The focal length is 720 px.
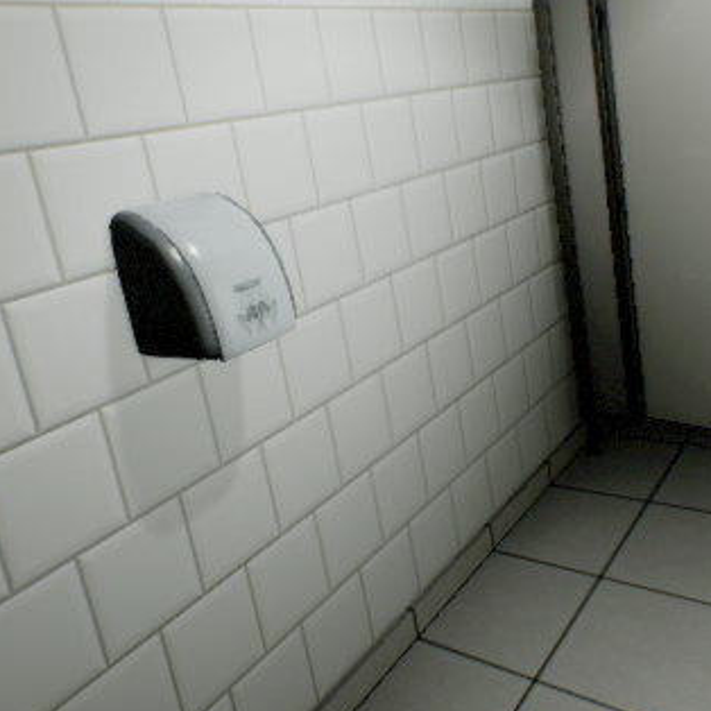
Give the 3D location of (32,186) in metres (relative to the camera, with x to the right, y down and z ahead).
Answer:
(-0.58, -0.31, 1.27)

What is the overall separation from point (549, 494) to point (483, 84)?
1601 millimetres

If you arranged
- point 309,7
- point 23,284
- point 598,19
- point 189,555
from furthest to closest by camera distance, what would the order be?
1. point 598,19
2. point 309,7
3. point 189,555
4. point 23,284

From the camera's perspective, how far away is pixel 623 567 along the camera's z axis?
245 cm

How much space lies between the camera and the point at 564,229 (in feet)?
9.49

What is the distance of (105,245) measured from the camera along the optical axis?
140cm

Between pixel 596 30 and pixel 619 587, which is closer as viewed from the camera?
pixel 619 587

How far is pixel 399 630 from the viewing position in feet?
7.29

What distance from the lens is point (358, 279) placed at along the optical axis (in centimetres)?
202

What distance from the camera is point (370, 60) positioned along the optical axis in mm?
2006

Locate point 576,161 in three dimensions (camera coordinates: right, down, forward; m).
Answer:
(0.85, -0.76, 2.78)

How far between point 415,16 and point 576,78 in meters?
0.81

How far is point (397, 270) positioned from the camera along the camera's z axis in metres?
2.16

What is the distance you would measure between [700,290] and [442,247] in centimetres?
101

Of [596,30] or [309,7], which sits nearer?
[309,7]

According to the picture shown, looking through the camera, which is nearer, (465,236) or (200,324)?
(200,324)

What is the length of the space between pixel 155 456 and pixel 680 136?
207 centimetres

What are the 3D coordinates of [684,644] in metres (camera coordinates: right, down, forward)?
(0.91, 0.79, 2.09)

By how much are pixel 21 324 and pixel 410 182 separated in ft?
4.21

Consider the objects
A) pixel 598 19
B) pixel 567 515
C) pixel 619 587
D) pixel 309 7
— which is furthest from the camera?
pixel 567 515

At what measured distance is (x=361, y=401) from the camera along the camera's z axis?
2.05 meters

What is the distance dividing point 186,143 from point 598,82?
175 cm

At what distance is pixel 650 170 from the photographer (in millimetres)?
2615
